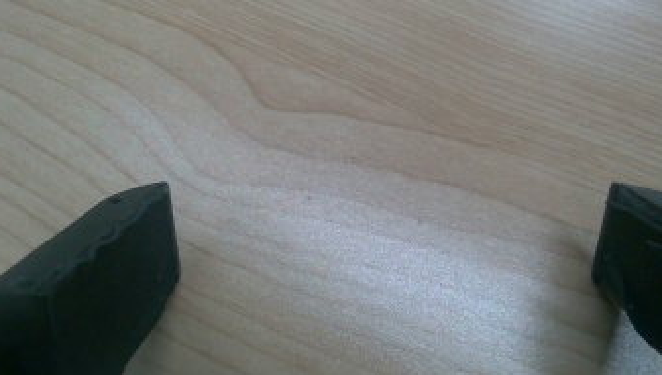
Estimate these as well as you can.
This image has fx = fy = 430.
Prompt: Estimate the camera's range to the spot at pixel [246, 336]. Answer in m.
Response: about 0.09 meters

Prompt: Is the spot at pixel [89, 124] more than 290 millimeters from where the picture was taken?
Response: no

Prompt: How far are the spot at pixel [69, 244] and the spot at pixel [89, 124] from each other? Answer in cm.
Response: about 6 centimeters

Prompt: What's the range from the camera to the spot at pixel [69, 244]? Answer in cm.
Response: about 6 centimeters

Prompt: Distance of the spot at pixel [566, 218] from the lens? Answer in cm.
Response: about 10 centimeters

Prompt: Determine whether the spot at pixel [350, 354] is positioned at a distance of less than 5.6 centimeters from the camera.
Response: no

